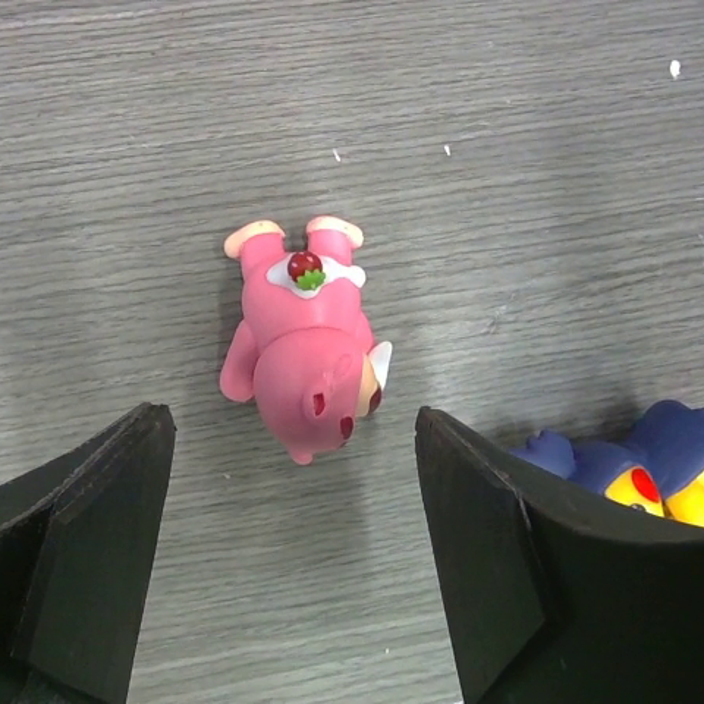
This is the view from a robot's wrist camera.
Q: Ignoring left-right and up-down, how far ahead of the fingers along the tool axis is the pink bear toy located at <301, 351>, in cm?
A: I'd say 1.1 centimetres.
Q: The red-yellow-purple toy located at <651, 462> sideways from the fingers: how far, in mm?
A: 97 millimetres to the right to line up with the red-yellow-purple toy located at <651, 462>.
